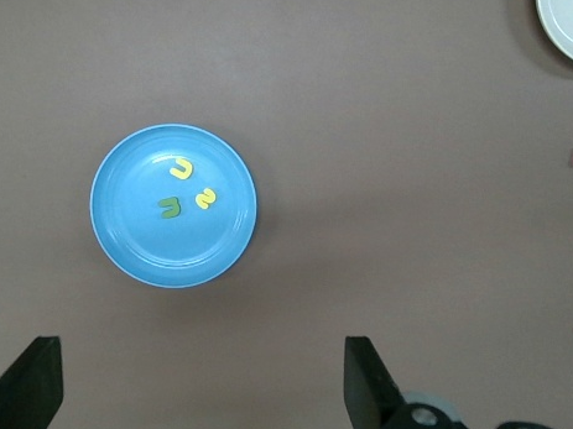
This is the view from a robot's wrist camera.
- lens-to-blue plate seen at (172, 191) distance: 58.6 cm
- true width of the blue plate seen at (172, 191): 19.7 cm
